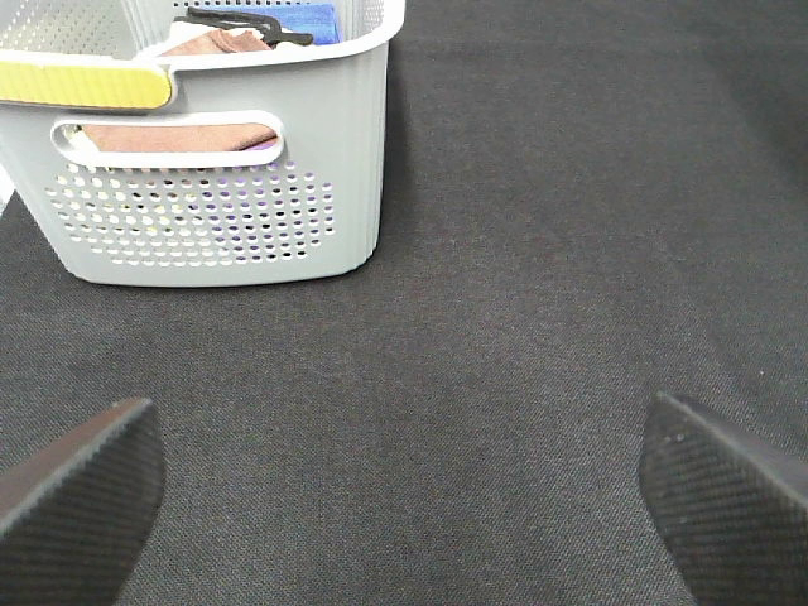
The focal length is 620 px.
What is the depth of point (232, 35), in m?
0.509
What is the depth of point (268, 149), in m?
0.336
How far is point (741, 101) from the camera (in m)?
0.596
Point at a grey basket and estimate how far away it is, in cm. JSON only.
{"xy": [216, 190], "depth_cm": 35.7}
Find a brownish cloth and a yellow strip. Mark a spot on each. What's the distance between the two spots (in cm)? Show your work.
Brownish cloth: pixel (171, 133), depth ≈ 34.3 cm
Yellow strip: pixel (82, 82), depth ≈ 29.0 cm
Offset across the image ≈ 2.3 cm
Depth offset = 34.3 − 29.0 = 5.3 cm
Total distance = √(offset across the image² + depth offset²) = √(2.3² + 5.3²) = 5.8 cm
